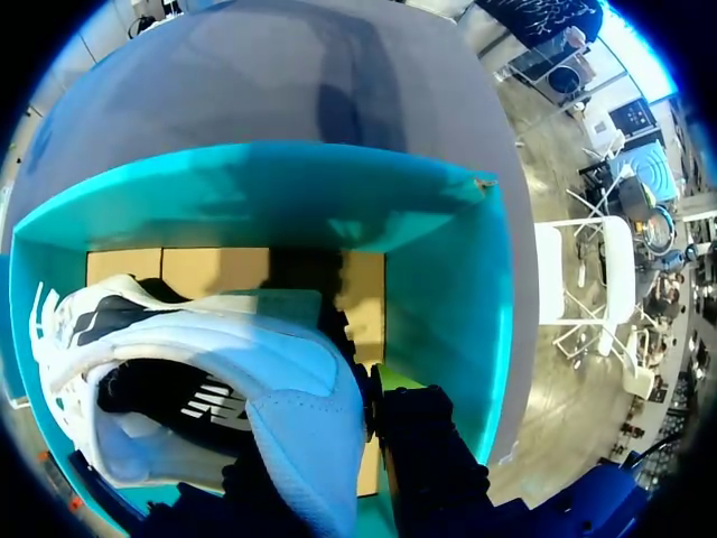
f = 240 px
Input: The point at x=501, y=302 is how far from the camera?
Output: around 0.077 m
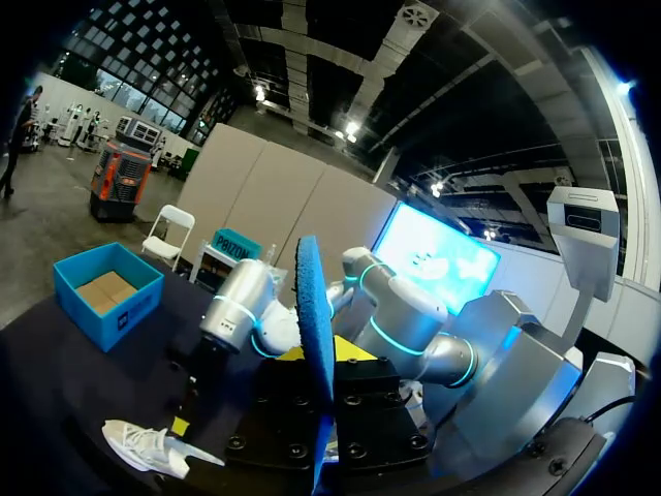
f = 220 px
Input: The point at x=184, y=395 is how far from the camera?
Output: around 0.407 m
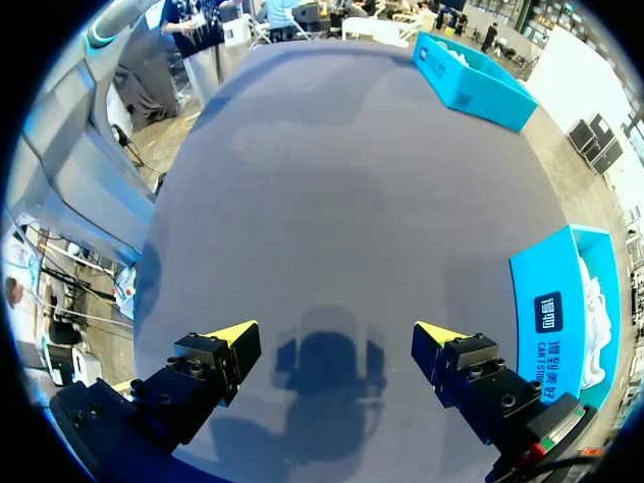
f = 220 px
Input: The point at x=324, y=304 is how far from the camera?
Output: around 0.254 m
